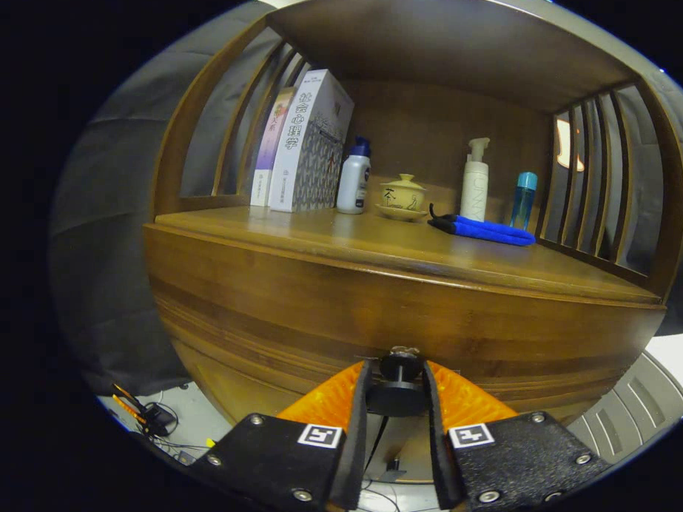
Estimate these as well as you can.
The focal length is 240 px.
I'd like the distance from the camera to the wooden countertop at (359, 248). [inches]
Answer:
5.9
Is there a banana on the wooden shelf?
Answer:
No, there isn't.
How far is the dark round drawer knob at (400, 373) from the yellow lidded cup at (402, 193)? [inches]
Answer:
11.4
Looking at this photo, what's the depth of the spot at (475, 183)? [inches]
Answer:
13.4
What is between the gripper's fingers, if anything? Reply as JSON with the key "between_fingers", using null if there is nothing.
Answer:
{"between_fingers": "dark round drawer knob"}
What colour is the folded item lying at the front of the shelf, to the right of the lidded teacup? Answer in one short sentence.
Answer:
It is bright blue with some black.
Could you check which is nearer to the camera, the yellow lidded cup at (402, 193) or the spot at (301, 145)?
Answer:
spot at (301, 145)
